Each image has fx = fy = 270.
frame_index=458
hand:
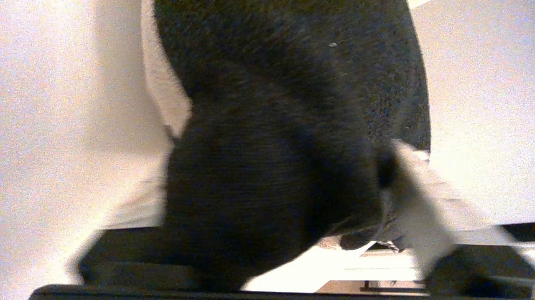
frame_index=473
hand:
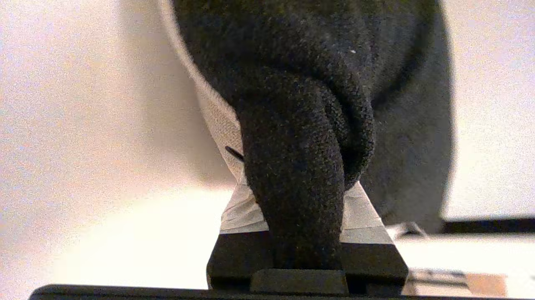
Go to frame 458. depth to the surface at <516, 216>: 457 mm
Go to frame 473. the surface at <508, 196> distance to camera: 461 mm
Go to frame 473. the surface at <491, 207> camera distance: 475 mm
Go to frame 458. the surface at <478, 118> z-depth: 504 mm
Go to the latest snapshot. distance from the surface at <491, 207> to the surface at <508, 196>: 31 mm
